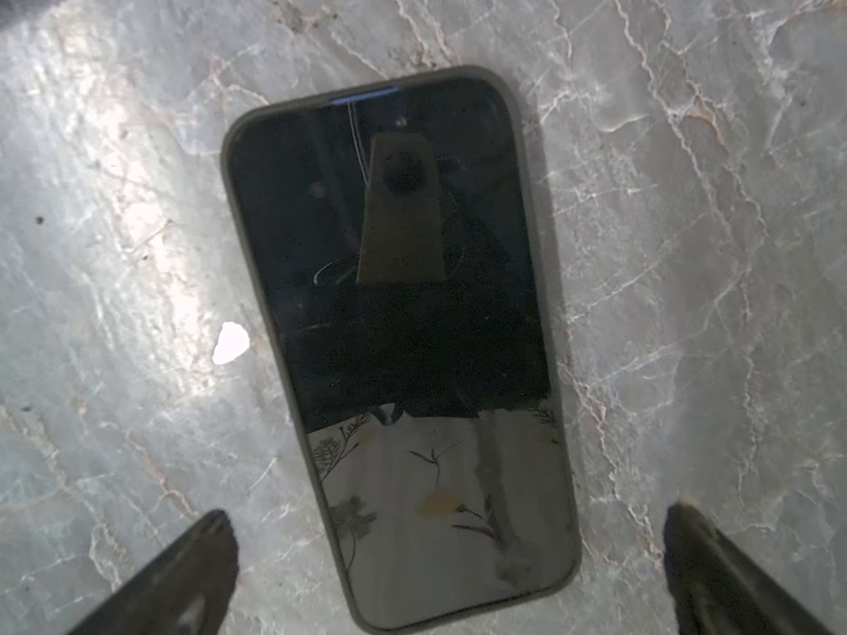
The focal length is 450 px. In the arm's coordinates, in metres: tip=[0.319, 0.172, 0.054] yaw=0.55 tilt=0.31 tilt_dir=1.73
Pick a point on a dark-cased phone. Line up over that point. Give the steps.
Dark-cased phone: pixel (399, 346)
Going straight down, the gripper lands at: (425, 432)
Gap right in the picture ≈ -0.007 m
Gap up in the picture ≈ 0.025 m
Picture right, in the arm's axes = (cos(yaw), sin(yaw)) = (cos(0.55), sin(0.55)) = (0.853, 0.523)
Picture up, in the arm's axes = (-sin(yaw), cos(yaw)) = (-0.523, 0.853)
Move = gap right · picture right + gap up · picture up = -0.007 · (0.853, 0.523) + 0.025 · (-0.523, 0.853) = (-0.019, 0.018) m
New position = tip + move = (0.319, 0.172) + (-0.019, 0.018) = (0.300, 0.190) m
Distance to move = √((-0.019)² + 0.018²) = 0.026 m
Lined up before the move (within 0.02 m)? 0.026 ≥ 0.02, so no
